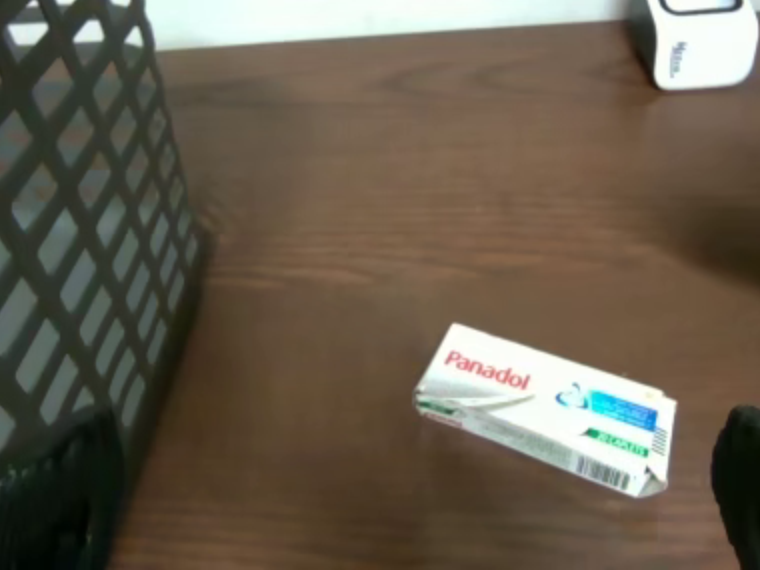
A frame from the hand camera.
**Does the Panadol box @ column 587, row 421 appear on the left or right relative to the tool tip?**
right

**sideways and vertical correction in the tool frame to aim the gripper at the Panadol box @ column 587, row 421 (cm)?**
8.5 cm right; 16.7 cm down

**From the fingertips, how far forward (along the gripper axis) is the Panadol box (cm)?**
17.7 cm

